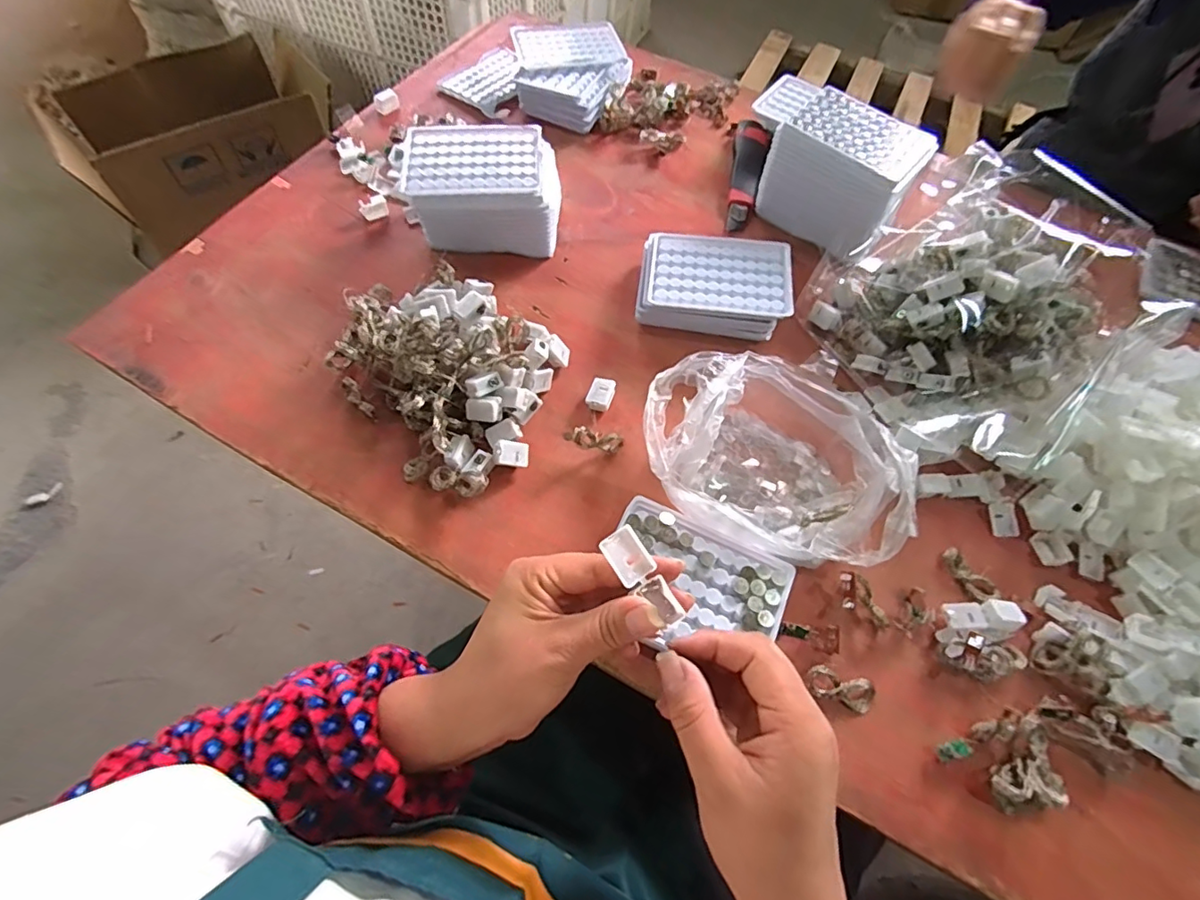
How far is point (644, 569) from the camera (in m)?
0.28
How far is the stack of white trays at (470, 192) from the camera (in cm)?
55.1
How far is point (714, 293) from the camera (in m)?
0.51
